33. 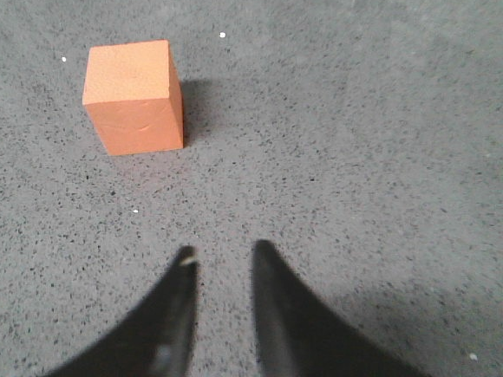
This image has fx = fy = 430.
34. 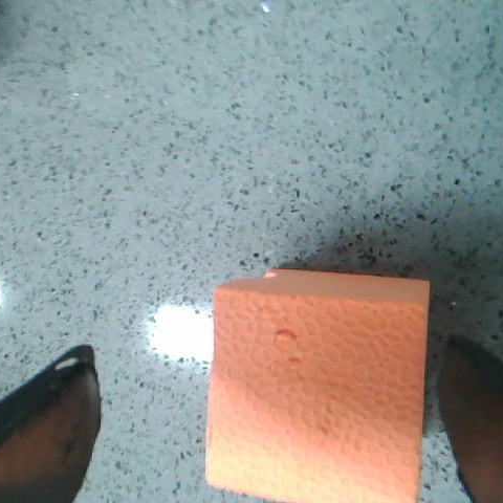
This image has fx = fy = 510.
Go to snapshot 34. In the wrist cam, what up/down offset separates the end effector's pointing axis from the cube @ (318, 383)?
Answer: 0.015 m down
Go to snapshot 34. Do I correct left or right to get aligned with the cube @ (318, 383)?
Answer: Right
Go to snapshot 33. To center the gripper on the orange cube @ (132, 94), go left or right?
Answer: Left
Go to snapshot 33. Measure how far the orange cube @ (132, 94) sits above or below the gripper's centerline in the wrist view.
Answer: 0.009 m up
